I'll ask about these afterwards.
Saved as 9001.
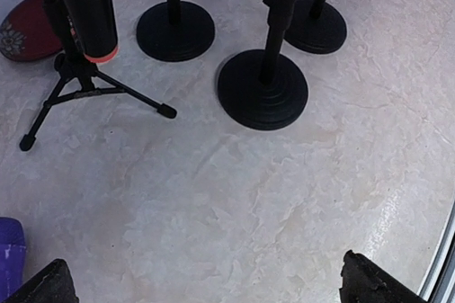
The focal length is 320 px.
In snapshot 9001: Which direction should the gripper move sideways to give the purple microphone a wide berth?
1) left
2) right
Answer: 2
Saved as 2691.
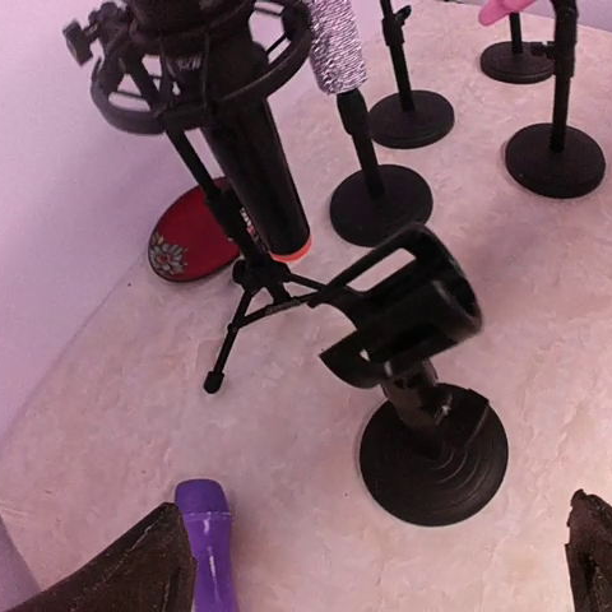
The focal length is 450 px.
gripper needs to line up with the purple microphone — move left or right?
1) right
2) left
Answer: 2
